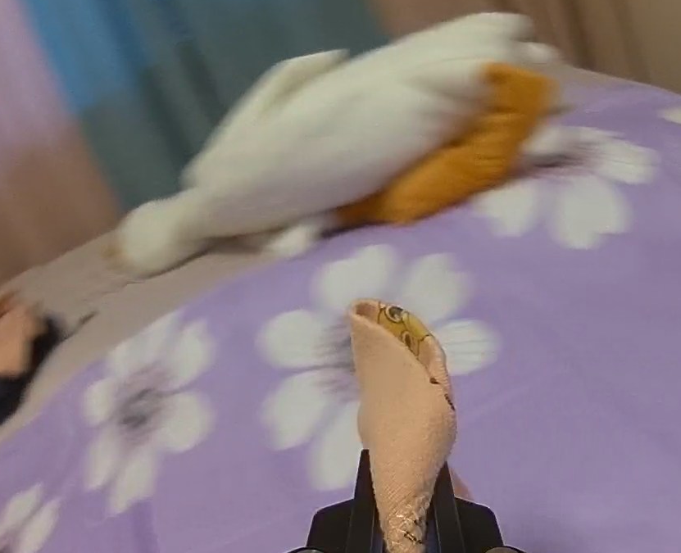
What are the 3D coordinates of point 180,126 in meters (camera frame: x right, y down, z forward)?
(-0.423, -0.398, 1.249)

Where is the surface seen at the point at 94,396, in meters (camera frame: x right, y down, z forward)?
(-0.341, 0.153, 0.622)

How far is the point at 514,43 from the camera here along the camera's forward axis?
1.861 ft

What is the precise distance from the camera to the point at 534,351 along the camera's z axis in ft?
1.38

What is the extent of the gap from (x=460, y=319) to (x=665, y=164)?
0.32 meters

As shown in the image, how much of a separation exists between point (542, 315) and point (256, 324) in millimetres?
310

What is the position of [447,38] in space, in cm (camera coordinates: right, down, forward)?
(12.1, -29.4, 56.3)

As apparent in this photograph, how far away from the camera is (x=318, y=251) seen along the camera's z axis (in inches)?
24.58

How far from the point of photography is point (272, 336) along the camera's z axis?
55.3 cm

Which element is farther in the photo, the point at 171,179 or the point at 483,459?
the point at 171,179

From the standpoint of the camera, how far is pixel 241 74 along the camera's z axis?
48.03 inches

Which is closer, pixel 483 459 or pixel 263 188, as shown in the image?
pixel 483 459

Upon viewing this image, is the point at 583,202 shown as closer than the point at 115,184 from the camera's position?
Yes

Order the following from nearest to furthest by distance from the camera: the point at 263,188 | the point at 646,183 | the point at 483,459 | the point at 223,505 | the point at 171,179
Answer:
the point at 483,459, the point at 223,505, the point at 646,183, the point at 263,188, the point at 171,179

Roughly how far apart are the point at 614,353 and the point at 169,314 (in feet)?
1.73

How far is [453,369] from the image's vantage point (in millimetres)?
443

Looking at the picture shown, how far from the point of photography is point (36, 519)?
53.8 cm

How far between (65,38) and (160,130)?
0.41m

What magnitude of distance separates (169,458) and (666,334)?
1.680 ft

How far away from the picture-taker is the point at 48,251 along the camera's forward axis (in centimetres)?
136.1

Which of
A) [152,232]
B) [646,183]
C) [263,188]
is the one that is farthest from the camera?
[152,232]

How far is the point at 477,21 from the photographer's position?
1.895ft

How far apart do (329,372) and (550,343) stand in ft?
0.70
